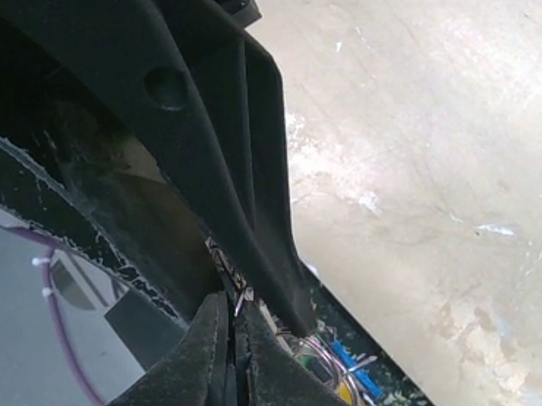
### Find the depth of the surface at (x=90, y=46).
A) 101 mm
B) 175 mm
A)

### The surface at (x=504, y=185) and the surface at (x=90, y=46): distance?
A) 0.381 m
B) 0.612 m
A)

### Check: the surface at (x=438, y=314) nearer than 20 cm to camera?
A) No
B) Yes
A)

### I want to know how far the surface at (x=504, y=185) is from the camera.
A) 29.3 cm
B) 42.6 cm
B)

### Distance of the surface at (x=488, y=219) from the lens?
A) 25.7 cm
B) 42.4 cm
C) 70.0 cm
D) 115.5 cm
B)

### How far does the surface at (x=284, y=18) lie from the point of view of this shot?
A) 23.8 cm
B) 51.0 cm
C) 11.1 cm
B)

